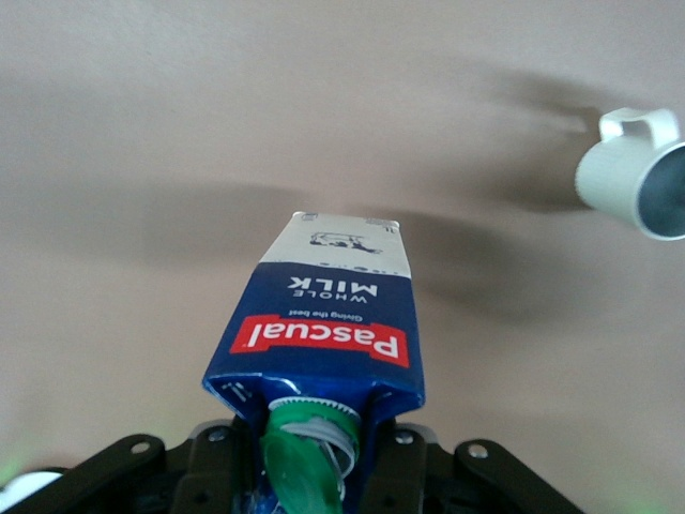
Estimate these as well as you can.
Prompt: Is it the milk near column 321, row 321 or the spot at column 420, row 119 that's closer to the camera?
Response: The milk near column 321, row 321 is nearer the lens.

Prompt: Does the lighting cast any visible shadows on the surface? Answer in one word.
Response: Yes

Prompt: From this vantage point, how far off is the spot at column 326, row 58?
Response: It's about 15.1 in away.

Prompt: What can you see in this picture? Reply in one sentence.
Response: A blue and white carton of Pascual whole milk with an open green cap is between the black gripper fingers, with a white mug off to the right on a plain beige surface.

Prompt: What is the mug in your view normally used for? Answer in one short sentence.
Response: It is used for drinking beverages such as coffee or tea.

Prompt: Where along the depth axis is the spot at column 501, row 89, counting from the camera?
Response: The depth is 15.6 in.

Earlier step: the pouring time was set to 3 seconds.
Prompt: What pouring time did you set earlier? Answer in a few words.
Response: 3 seconds

